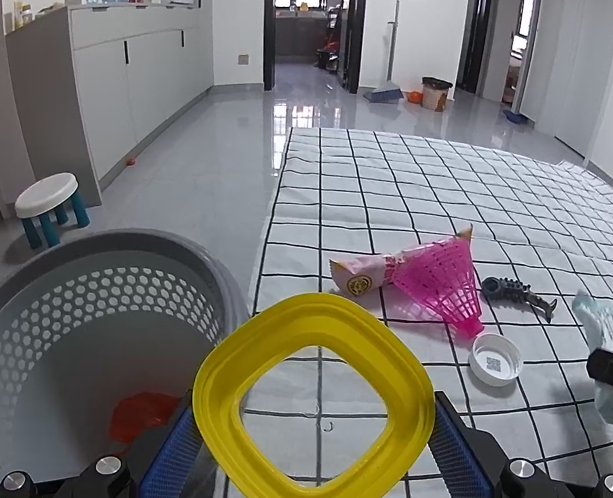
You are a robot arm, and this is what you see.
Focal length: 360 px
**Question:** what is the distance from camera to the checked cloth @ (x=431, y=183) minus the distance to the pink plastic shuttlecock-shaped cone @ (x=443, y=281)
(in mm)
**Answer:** 194 millimetres

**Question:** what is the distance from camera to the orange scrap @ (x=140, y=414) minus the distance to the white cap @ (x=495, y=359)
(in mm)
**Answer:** 118 millimetres

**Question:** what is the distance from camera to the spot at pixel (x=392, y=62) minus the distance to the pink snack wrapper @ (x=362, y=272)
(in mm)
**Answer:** 2452 millimetres

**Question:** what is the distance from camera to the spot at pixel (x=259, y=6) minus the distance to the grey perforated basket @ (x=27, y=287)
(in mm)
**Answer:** 2279 millimetres

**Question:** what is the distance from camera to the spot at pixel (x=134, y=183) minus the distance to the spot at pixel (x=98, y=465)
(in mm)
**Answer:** 1387 millimetres

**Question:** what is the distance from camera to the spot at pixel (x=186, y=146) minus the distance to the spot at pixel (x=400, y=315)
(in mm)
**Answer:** 1546 millimetres

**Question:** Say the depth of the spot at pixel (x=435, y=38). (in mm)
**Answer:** 2615 millimetres

